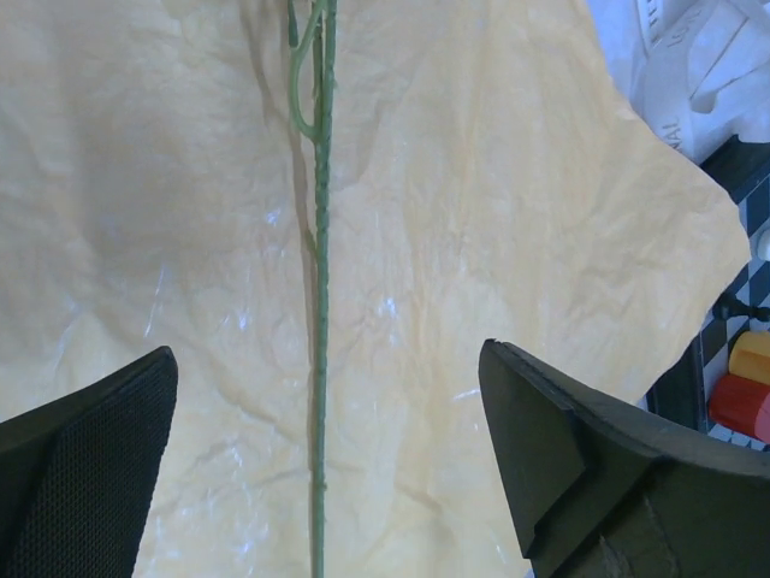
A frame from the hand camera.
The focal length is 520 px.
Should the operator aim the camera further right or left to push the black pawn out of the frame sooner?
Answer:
left
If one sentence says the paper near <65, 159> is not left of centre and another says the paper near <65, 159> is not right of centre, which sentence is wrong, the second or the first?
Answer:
the first
